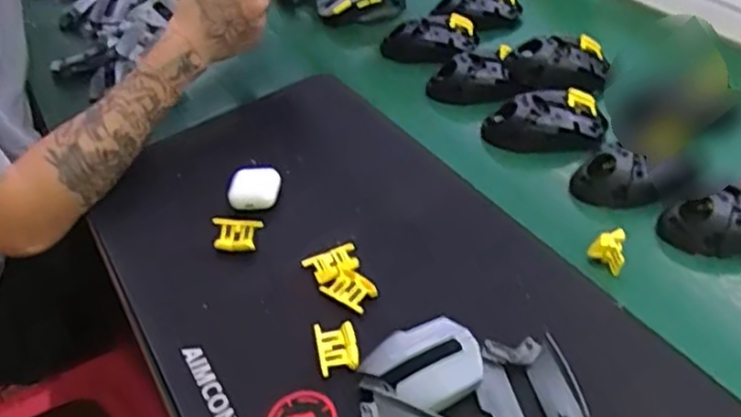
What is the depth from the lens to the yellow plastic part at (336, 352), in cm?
49.1
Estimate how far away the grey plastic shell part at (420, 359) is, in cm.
46.0
